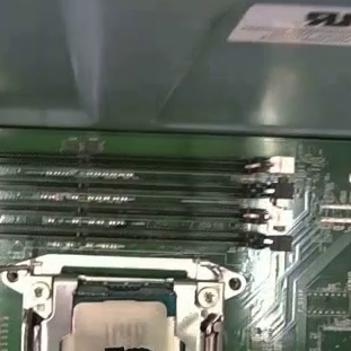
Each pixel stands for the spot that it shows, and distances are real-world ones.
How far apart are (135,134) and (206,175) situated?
0.034 metres

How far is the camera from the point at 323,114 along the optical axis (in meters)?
0.166

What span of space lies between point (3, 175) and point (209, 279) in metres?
0.097

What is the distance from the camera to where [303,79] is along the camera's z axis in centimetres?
12.4

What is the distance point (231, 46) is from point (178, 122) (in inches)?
3.41

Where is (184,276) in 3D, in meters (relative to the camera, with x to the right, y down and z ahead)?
(0.003, 0.043, 0.190)

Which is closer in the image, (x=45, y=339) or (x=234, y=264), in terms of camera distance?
(x=45, y=339)

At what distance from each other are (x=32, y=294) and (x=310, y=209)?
0.123 m

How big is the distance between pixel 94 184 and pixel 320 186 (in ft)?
0.319

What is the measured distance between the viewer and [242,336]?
0.639ft

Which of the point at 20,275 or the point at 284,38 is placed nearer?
the point at 284,38

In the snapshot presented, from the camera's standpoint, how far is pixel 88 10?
8.1 cm

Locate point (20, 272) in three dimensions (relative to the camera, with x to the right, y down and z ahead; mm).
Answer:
(-64, 40, 178)

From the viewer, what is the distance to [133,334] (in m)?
0.178

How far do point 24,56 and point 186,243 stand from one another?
0.360 feet

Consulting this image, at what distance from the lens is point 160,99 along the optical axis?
14.5 centimetres

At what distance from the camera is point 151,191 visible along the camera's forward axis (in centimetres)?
19.0

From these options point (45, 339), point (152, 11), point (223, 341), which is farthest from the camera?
point (223, 341)

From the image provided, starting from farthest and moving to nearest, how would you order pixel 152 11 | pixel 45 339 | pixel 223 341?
pixel 223 341 → pixel 45 339 → pixel 152 11

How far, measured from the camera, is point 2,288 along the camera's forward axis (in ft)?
0.584

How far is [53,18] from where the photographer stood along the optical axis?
0.280ft

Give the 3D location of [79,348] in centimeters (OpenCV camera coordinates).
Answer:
(-3.8, 7.0, 17.4)

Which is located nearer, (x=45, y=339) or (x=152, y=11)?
(x=152, y=11)
